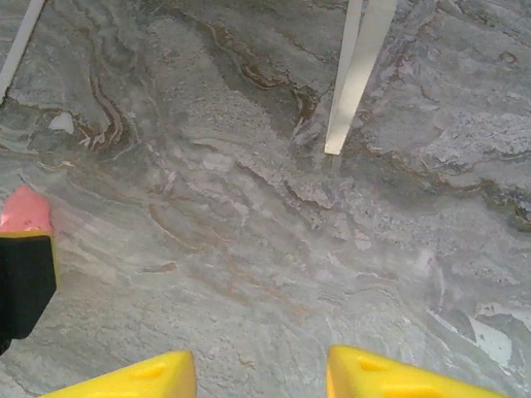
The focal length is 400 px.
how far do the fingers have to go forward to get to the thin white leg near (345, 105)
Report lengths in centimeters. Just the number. 18.1
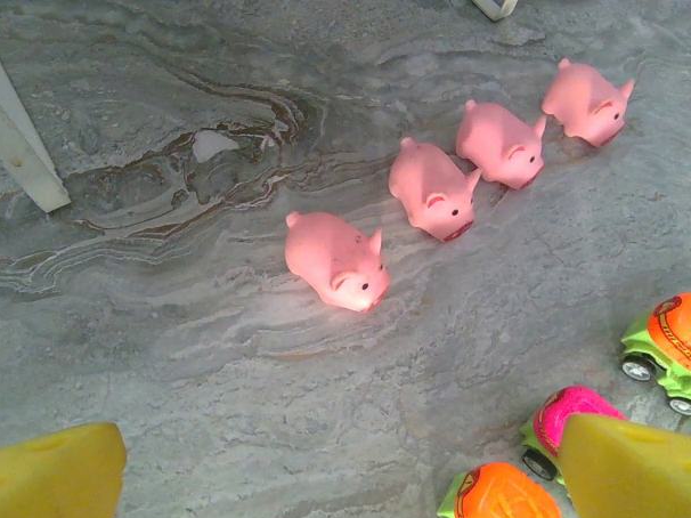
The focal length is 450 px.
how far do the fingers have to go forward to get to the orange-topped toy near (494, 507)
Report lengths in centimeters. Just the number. 2.4
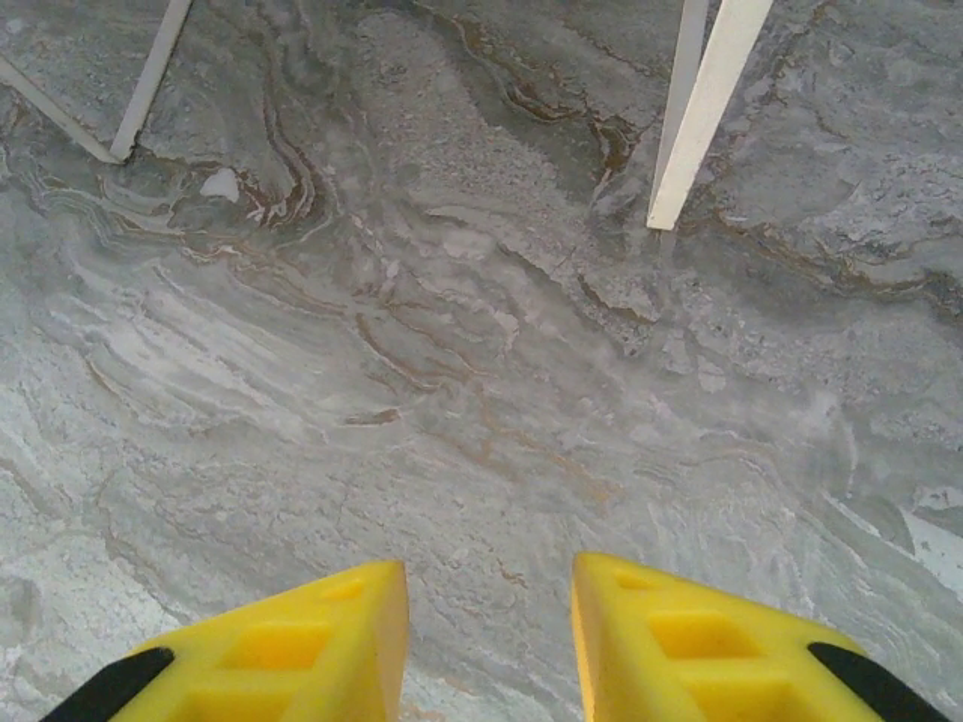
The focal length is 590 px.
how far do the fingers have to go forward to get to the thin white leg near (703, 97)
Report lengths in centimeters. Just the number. 12.9
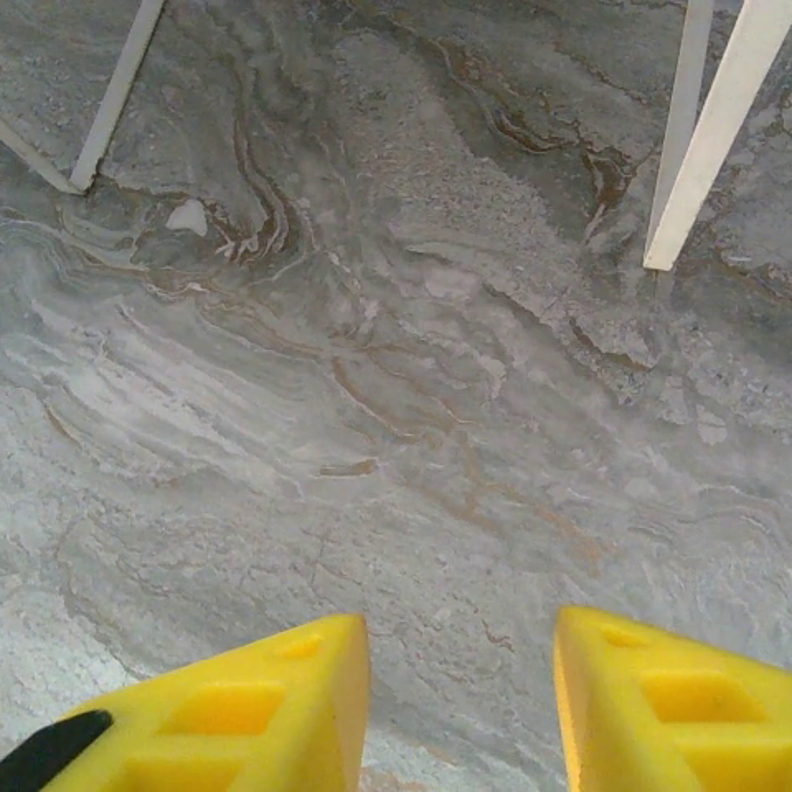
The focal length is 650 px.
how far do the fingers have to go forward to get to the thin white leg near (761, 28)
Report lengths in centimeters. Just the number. 10.2
